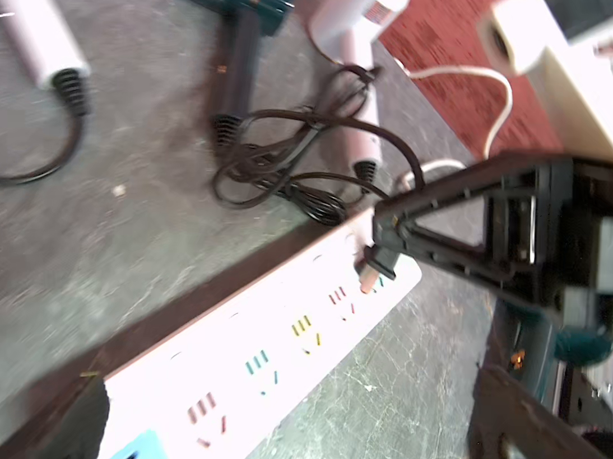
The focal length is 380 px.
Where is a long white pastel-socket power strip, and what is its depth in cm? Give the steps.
Position in the image: (202, 397)
Endpoints: (189, 323), (284, 417)
Apparent span = sqrt((284 - 189)^2 + (417 - 323)^2) = 134 px
Physical span: about 8.2 cm
Depth = focal length * physical span / apparent span = 380 * 8.2 / 134 = 23.3 cm
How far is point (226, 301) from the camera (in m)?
0.252
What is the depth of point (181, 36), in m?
0.376
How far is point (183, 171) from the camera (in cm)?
31.2
